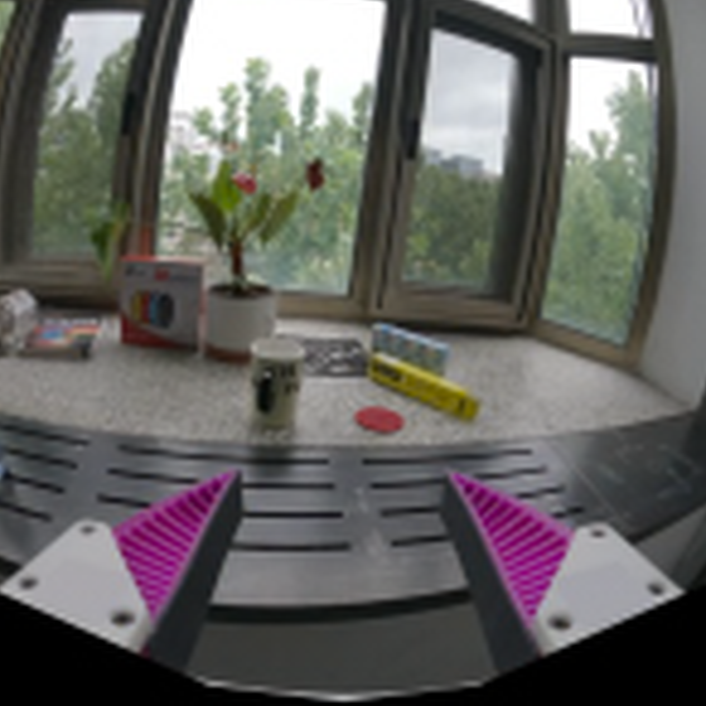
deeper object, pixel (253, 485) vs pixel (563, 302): pixel (563, 302)
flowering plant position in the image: (239, 302)
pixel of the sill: (529, 369)
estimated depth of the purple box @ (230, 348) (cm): No purple box visible
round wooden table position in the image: Not in view
